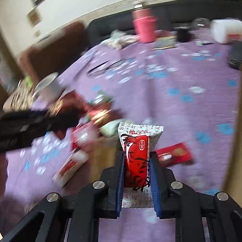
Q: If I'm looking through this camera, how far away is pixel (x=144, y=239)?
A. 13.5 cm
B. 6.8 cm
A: A
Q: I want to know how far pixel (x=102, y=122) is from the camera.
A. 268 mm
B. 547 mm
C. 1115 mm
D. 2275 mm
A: A
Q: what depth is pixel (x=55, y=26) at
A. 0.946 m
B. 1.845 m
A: B
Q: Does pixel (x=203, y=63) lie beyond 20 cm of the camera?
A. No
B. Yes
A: B
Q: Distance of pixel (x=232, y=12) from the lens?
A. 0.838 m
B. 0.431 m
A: A
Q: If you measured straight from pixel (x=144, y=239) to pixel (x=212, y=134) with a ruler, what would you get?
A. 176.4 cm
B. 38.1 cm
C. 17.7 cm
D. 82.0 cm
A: C
